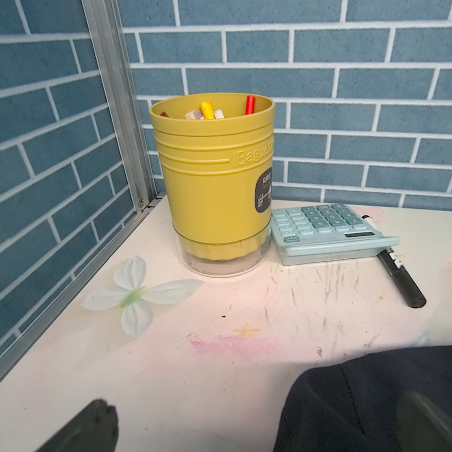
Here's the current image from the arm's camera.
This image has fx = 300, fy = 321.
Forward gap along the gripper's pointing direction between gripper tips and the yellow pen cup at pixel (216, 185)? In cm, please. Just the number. 19.1
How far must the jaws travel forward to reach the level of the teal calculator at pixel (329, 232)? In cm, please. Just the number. 24.0
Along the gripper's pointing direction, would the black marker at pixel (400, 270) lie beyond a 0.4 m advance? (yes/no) no
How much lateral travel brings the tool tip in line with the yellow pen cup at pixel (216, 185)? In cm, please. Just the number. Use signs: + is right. -3.5
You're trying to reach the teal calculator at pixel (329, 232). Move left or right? right
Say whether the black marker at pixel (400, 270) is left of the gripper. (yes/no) no
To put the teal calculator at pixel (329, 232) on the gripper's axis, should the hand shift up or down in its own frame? down
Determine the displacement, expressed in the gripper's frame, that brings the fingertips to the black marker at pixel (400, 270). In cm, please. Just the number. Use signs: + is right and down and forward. (14.7, 8.2, 19.2)
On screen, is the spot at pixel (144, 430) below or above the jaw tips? below
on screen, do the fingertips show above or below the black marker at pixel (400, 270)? below
